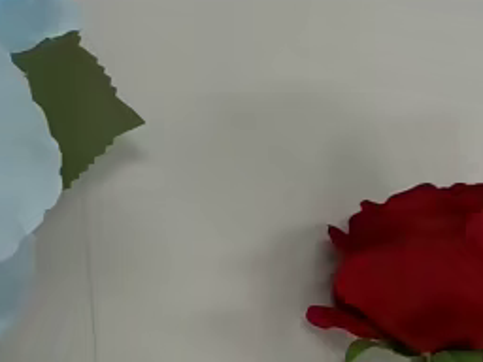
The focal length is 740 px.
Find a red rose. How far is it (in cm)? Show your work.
Position in the image: (423, 266)
Opposite edges: (420, 185), (437, 350)
Apparent size = √((437 − 420)² + (350 − 185)²) = 166 px
Physical size ≈ 6.1 cm
Distance = focal length × physical size ÷ apparent size = 740 × 6.1 ÷ 166 = 27.2 cm
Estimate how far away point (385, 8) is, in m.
0.334
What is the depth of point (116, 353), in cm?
26.5
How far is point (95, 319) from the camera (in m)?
0.263
